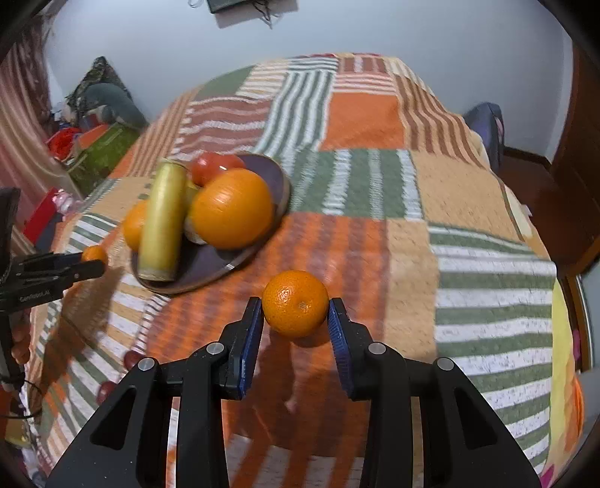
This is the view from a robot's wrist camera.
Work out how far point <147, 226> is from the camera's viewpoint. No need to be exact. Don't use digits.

seventeen centimetres

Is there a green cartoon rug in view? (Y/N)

N

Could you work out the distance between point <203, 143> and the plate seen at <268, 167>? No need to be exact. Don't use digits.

twenty centimetres

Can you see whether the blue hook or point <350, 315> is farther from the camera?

no blue hook in view

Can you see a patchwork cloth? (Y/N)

Y

